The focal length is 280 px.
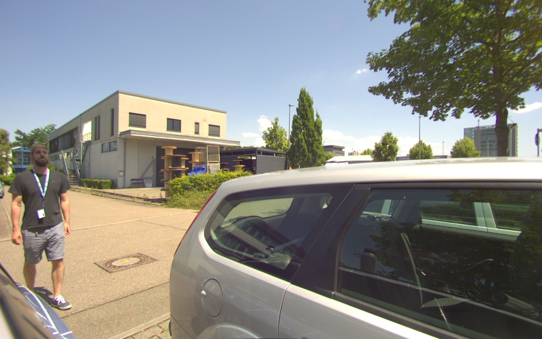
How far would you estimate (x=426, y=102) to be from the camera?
9.49 meters

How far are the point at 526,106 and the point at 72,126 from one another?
50.1 meters

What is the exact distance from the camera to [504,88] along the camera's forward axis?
293 inches

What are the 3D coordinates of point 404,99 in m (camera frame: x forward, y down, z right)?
(10.30, -2.47, 5.04)

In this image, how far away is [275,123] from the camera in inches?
1382

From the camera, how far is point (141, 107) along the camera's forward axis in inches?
1111

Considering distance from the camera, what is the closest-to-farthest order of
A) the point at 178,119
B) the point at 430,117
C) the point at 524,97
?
the point at 524,97 → the point at 430,117 → the point at 178,119

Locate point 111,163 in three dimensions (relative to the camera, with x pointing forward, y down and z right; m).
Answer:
(28.01, -0.47, -15.44)

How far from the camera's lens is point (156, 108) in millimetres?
29270

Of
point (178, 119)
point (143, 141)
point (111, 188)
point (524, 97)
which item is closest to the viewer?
point (524, 97)

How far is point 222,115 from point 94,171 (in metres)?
16.0

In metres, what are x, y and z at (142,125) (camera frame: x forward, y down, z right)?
(28.38, -4.18, -12.49)

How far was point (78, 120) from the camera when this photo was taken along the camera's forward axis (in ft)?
129

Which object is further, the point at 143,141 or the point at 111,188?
the point at 143,141

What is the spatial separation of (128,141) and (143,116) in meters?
2.92

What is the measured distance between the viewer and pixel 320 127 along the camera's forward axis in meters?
26.9

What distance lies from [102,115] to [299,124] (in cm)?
2121

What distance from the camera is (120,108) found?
26847 millimetres

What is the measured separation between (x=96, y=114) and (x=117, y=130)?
27.5 feet

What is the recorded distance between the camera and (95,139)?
3240 cm

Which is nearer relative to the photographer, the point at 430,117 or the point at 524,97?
the point at 524,97

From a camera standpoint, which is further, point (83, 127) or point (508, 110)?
point (83, 127)

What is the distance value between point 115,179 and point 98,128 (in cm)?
900
